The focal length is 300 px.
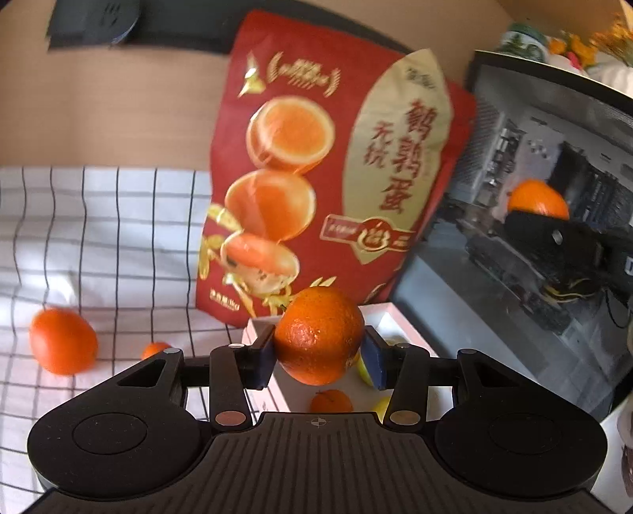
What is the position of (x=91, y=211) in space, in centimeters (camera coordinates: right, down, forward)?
(-27.4, -6.0, 28.0)

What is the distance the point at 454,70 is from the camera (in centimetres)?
33.8

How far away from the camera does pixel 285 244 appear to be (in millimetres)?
296

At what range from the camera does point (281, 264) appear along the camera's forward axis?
1.003 ft

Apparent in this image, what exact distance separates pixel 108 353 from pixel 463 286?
1.455 feet

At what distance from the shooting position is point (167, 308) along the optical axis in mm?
333

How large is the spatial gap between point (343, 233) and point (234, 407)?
0.253 metres

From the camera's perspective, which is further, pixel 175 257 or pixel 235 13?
pixel 175 257

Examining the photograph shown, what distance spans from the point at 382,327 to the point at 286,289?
0.161m

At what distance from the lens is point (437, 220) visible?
1.388 ft

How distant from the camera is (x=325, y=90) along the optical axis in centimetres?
23.6

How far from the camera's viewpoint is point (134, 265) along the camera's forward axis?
0.304 meters

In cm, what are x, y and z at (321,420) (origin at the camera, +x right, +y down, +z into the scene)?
(0.1, 3.6, 6.0)

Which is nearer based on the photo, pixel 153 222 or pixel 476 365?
pixel 476 365

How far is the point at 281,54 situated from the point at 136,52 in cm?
16.1

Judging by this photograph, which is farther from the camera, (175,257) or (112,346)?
(175,257)

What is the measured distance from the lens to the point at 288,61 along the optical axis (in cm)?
22.0

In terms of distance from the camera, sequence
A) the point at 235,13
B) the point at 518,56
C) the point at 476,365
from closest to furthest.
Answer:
the point at 476,365, the point at 235,13, the point at 518,56

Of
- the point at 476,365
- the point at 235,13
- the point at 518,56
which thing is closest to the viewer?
the point at 476,365

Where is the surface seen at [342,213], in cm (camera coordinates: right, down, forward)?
(2.5, -4.7, 29.2)

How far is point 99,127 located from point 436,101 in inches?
14.50

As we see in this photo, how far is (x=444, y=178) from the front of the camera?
1.063 ft

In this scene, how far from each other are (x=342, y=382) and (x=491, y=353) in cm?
18.0
